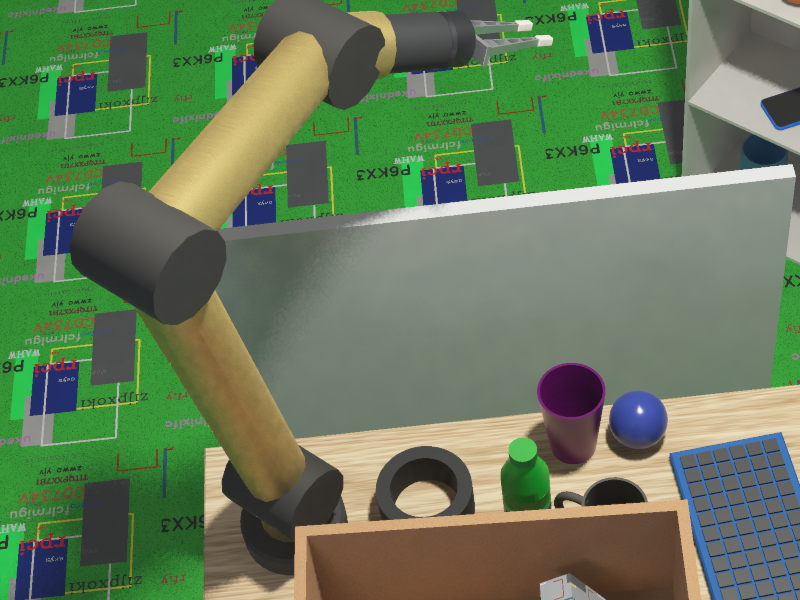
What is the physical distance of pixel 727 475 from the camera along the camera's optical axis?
1942 millimetres

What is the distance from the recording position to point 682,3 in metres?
3.465

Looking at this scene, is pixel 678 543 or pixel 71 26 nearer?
pixel 678 543

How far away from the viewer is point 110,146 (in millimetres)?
3389

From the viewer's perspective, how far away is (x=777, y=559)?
1.872 m

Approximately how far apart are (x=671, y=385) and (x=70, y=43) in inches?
67.25

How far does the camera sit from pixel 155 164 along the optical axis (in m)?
3.348

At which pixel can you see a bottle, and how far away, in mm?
[525,478], 1826 mm

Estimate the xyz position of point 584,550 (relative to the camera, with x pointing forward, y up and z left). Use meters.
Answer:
(1.809, -0.261, -0.192)

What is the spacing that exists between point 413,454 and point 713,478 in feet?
1.106

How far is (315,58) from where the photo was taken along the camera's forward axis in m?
1.686

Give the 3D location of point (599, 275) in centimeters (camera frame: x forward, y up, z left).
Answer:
(218.9, 3.1, -25.2)

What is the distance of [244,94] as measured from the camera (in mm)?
1621

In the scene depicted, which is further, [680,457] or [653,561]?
[680,457]

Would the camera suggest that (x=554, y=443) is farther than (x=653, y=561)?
Yes

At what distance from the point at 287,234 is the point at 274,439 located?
1.312ft

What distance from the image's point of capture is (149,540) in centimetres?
284.6

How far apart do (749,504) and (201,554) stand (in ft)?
3.821
